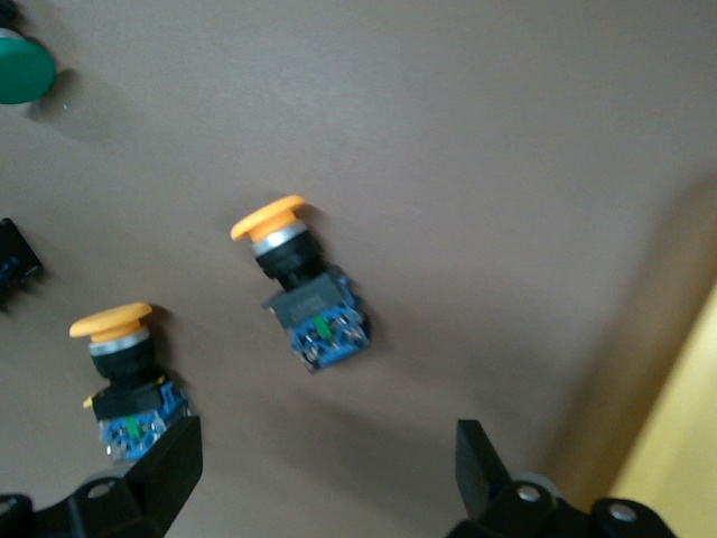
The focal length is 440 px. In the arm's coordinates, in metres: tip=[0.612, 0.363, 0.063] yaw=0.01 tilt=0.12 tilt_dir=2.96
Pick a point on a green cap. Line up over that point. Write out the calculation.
Green cap: pixel (26, 62)
Spot straight below the gripper: (355, 369)
Error right in the image ≈ -0.157 m
Error up in the image ≈ 0.159 m
Image right, in the arm's axes = (cos(yaw), sin(yaw)) = (cos(0.01), sin(0.01)) = (1.000, 0.010)
Image up, in the arm's axes = (-sin(yaw), cos(yaw)) = (-0.010, 1.000)
Move = error right × image right + error up × image up = -0.157 × (1.000, 0.010) + 0.159 × (-0.010, 1.000) = (-0.159, 0.157) m
New position = tip + move = (0.612, 0.363) + (-0.159, 0.157) = (0.453, 0.520) m
Length of the move = √((-0.159)² + 0.157²) = 0.223 m
Lined up before moving (within 0.02 m)? 0.223 ≥ 0.02, so no
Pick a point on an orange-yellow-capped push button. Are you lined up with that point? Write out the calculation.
Orange-yellow-capped push button: pixel (113, 324)
Spot straight below the gripper: (355, 369)
Error right in the image ≈ -0.116 m
Error up in the image ≈ 0.030 m
Image right, in the arm's axes = (cos(yaw), sin(yaw)) = (cos(0.01), sin(0.01)) = (1.000, 0.010)
Image up, in the arm's axes = (-sin(yaw), cos(yaw)) = (-0.010, 1.000)
Move = error right × image right + error up × image up = -0.116 × (1.000, 0.010) + 0.030 × (-0.010, 1.000) = (-0.116, 0.029) m
New position = tip + move = (0.612, 0.363) + (-0.116, 0.029) = (0.496, 0.392) m
Length of the move = √((-0.116)² + 0.029²) = 0.120 m
Lined up (within 0.02 m)? 0.120 ≥ 0.02, so no
